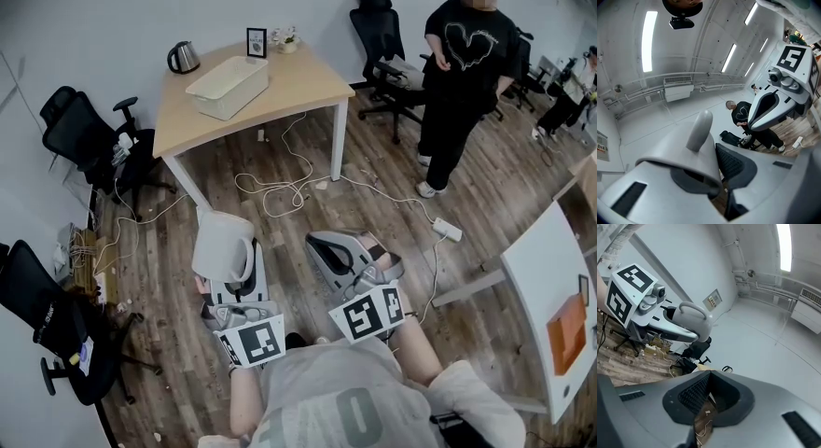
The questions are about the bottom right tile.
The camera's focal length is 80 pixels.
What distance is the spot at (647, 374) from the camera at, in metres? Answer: 0.86 m
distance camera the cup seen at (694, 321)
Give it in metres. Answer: 0.16 m
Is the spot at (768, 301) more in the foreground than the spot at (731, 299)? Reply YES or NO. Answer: YES
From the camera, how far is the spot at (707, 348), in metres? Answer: 1.89 m
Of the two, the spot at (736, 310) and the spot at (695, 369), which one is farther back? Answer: the spot at (736, 310)
